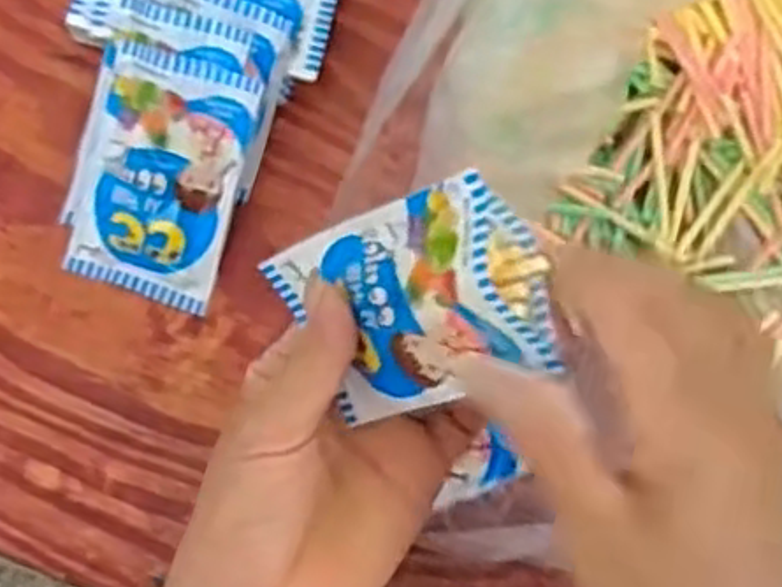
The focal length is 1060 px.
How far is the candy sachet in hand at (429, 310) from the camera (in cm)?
33.1
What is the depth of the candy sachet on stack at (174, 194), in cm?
44.7
